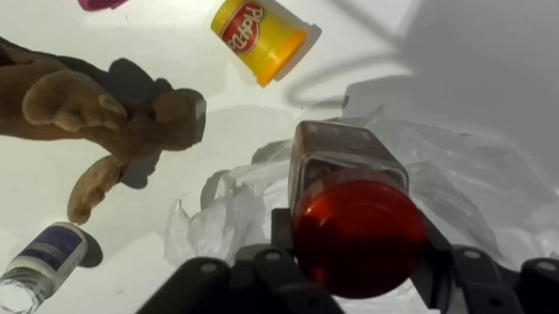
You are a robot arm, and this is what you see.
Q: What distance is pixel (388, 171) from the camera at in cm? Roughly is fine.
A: 16
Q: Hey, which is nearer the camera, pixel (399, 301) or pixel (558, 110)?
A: pixel (558, 110)
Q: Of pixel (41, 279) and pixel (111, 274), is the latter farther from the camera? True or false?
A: True.
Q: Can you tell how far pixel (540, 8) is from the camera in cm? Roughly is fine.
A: 31
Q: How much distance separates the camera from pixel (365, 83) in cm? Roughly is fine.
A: 33
